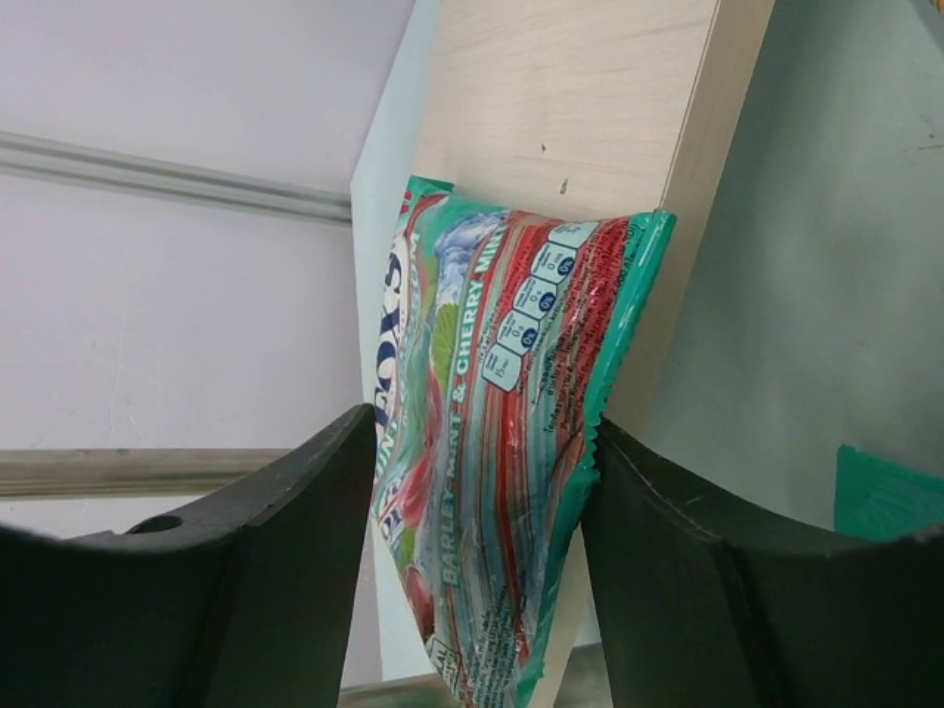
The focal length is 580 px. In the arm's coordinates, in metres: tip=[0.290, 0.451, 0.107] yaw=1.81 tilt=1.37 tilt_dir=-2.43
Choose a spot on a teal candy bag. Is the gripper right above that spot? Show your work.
Teal candy bag: pixel (512, 309)
Going straight down, the gripper lands at: (474, 422)
Error right in the image ~ 0.023 m
Error up in the image ~ 0.025 m
Image right, in the arm's axes = (cos(yaw), sin(yaw)) = (cos(1.81), sin(1.81)) = (-0.237, 0.972)
Image up, in the arm's axes = (-sin(yaw), cos(yaw)) = (-0.972, -0.237)
Move = error right * image right + error up * image up = 0.023 * (-0.237, 0.972) + 0.025 * (-0.972, -0.237) = (-0.030, 0.016) m
New position = tip + move = (0.290, 0.451) + (-0.030, 0.016) = (0.260, 0.467) m
Length of the move = sqrt((-0.030)**2 + 0.016**2) = 0.034 m
Lined up (within 0.02 m)? 0.034 >= 0.02, so no
